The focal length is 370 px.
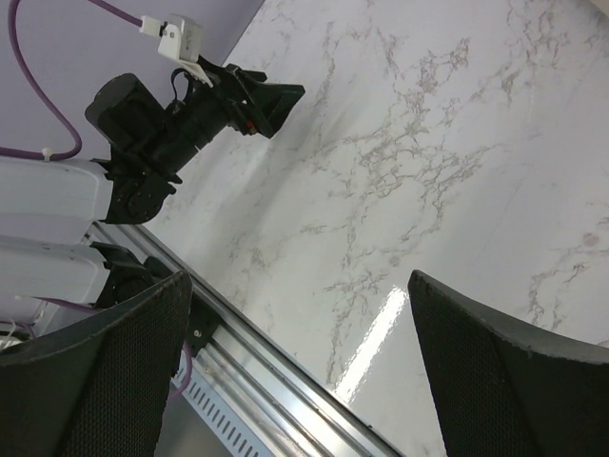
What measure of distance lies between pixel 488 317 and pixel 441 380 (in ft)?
0.104

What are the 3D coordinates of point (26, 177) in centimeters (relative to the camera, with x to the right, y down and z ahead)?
(-26.0, -4.9, 34.6)

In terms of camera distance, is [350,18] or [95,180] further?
[350,18]

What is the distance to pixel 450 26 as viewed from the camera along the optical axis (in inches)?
20.30

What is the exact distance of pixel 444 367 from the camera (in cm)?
11.2

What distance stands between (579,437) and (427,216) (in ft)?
1.313

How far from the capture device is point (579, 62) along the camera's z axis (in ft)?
1.380

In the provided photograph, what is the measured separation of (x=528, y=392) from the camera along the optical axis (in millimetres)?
70

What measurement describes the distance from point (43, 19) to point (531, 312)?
77.0 cm

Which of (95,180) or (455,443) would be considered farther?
(95,180)

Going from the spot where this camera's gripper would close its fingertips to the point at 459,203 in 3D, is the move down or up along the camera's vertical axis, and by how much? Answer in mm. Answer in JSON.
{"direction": "up", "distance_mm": 51}

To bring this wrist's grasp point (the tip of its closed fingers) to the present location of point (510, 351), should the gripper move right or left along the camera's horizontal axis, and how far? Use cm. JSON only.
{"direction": "right", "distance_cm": 4.5}

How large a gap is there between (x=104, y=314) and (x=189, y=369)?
1.523ft

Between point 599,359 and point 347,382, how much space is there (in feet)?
1.282

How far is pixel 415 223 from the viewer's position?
44.9 cm

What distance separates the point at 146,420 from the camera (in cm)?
10.6

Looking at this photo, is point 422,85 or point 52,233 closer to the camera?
point 422,85

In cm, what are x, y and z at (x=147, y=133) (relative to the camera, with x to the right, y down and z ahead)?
(-17.2, -10.6, 41.1)

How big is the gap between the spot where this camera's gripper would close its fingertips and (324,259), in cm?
34.2

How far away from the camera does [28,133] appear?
61.1 cm

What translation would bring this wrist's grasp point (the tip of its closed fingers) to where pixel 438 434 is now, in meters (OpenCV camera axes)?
(0.137, 0.184, 0.218)

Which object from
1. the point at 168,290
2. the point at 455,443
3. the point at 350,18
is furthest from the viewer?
the point at 350,18

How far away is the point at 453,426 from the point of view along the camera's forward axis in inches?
4.19

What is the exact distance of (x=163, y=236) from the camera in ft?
2.135

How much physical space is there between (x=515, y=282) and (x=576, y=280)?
52mm

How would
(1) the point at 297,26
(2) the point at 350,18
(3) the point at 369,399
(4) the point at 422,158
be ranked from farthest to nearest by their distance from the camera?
(1) the point at 297,26 > (2) the point at 350,18 > (4) the point at 422,158 > (3) the point at 369,399

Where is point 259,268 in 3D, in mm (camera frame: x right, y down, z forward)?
(-63, 57, 533)
